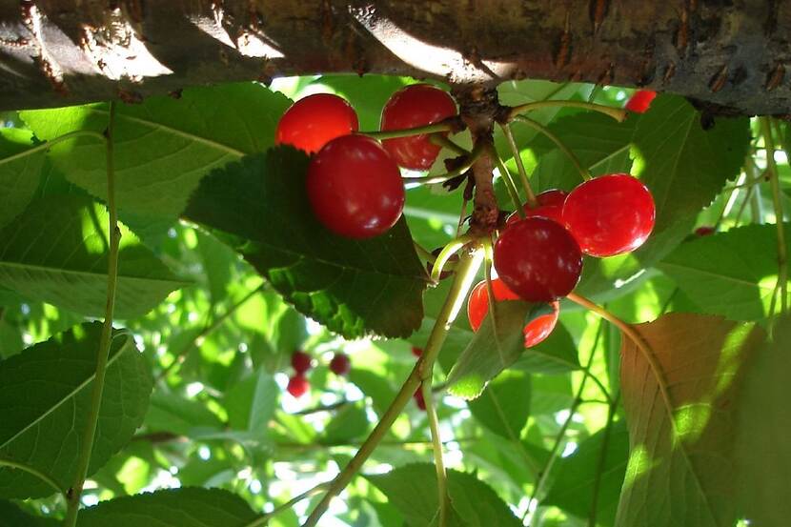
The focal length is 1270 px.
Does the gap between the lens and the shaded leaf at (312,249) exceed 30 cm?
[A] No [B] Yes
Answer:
[A] No
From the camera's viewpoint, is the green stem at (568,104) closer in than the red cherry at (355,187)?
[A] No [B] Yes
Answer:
[A] No
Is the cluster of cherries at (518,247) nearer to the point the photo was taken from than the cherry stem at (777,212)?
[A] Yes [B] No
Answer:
[A] Yes
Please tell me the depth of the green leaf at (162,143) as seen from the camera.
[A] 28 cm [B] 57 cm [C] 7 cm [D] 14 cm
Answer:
[A] 28 cm
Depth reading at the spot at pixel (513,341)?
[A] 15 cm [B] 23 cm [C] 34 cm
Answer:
[B] 23 cm
